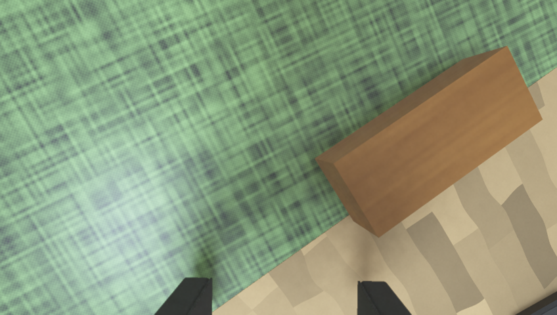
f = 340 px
<question>Which of the two, the block at pixel column 429, row 140 or the point at column 427, row 73, is further from the camera?
A. the block at pixel column 429, row 140
B. the point at column 427, row 73</question>
<answer>B</answer>
<question>Which of the two, the point at column 549, row 281 or the point at column 210, row 167, is further from the camera?
A. the point at column 210, row 167
B. the point at column 549, row 281</question>
<answer>B</answer>
<question>Which of the two, the point at column 184, row 46 or the point at column 521, row 203, is further from the camera?
A. the point at column 521, row 203
B. the point at column 184, row 46</question>
<answer>A</answer>
<question>Could you estimate how far the point at column 394, row 6 is from the camera?
A. 4.5 cm
B. 9.0 cm
C. 2.2 cm
D. 17.9 cm</question>
<answer>D</answer>
<question>Could you work out the distance between the point at column 210, row 167 and the block at pixel column 429, row 140?
A. 3.1 cm
B. 5.7 cm
C. 19.2 cm
D. 10.5 cm</question>
<answer>D</answer>
<question>Give the depth of the point at column 152, row 236 relative to the camera.
A. 16.5 cm
B. 9.8 cm
C. 27.9 cm
D. 5.8 cm</question>
<answer>A</answer>
<question>what's the real distance the point at column 152, row 236 to the point at column 521, row 203
A. 90.8 cm
B. 20.9 cm
C. 10.1 cm
D. 43.6 cm</question>
<answer>B</answer>
<question>Calculate the distance from the point at column 549, row 281 to the point at column 427, row 73.
A. 4.7 cm
B. 2.6 cm
C. 15.1 cm
D. 8.4 cm</question>
<answer>C</answer>
